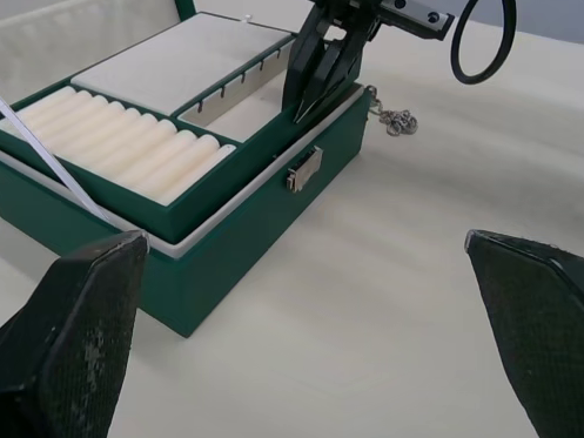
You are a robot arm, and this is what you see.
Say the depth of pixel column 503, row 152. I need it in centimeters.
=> About 40.8 centimeters.
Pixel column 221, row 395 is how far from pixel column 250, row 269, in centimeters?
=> About 8.1 centimeters.
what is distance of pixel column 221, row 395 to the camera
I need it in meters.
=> About 0.225 meters.
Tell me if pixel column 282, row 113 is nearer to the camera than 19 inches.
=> Yes.
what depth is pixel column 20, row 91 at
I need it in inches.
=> About 12.7 inches.
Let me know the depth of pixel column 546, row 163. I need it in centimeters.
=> About 40.2 centimeters.
